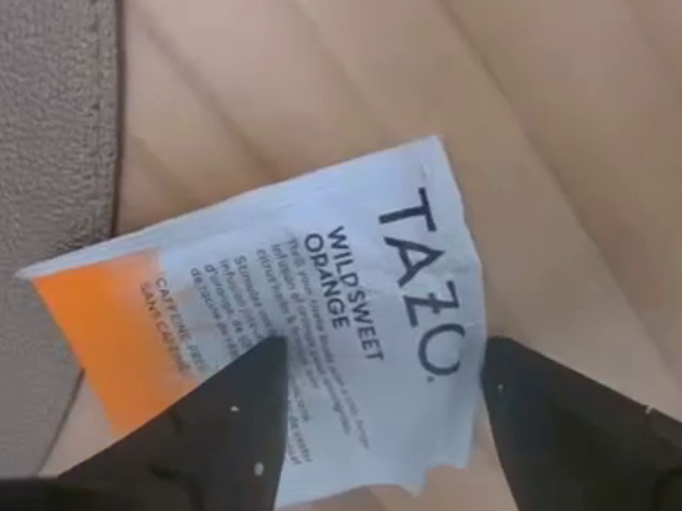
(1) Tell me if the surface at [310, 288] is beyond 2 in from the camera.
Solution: Yes.
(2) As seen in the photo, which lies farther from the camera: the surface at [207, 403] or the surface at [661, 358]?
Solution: The surface at [661, 358].
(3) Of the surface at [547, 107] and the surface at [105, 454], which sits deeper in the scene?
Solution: The surface at [547, 107].
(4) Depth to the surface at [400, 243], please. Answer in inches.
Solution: 3.8 in.
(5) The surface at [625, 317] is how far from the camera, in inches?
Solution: 3.9 in.
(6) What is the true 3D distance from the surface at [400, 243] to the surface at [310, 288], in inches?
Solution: 0.7 in.
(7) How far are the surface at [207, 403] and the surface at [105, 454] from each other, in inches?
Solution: 0.6 in.
